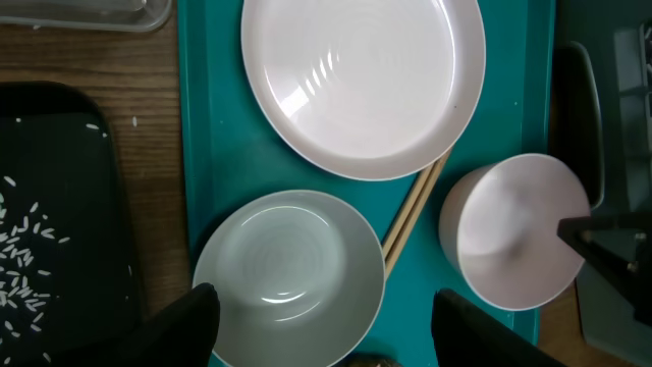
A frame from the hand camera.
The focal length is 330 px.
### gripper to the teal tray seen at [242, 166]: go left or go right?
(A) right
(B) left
(B)

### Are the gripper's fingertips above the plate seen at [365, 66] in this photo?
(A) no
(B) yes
(A)

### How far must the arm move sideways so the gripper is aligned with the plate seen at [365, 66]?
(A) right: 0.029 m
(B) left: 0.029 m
(A)

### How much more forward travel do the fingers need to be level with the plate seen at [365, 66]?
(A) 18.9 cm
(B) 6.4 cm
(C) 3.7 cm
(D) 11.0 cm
(A)

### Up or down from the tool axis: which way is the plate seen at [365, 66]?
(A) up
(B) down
(A)

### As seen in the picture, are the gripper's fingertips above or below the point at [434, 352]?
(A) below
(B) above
(B)

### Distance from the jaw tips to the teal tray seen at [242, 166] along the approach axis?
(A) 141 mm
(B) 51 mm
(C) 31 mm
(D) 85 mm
(A)

